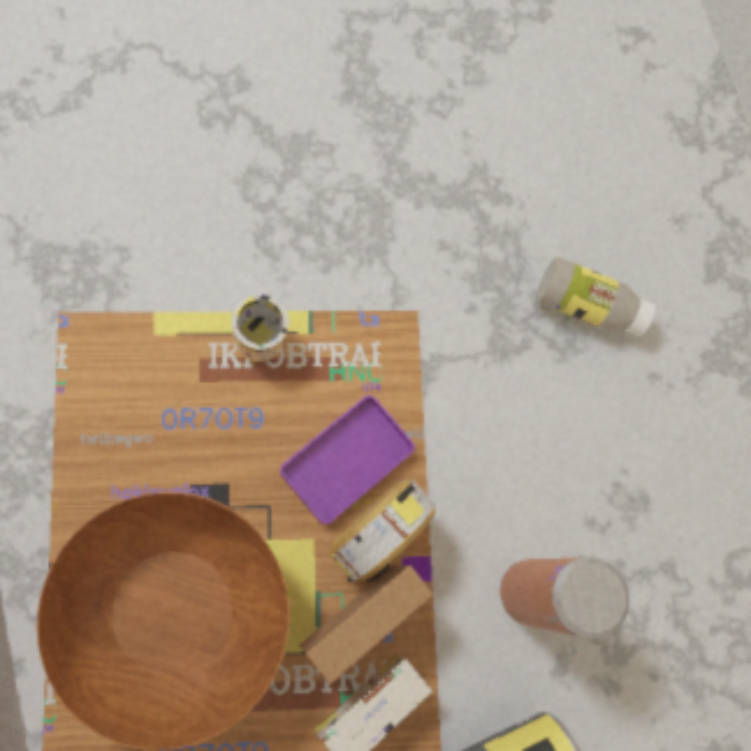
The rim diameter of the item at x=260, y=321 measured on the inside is 1.4 inches.
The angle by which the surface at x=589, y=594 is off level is 0 degrees.
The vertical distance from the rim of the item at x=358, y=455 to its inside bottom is 0.4 inches.
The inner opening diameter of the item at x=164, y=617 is 6.7 inches.
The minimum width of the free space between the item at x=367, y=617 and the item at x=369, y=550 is 0.4 inches.
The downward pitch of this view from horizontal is 75 degrees.
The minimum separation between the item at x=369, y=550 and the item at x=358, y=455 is 0.4 inches.
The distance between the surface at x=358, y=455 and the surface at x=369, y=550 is 4.3 inches.
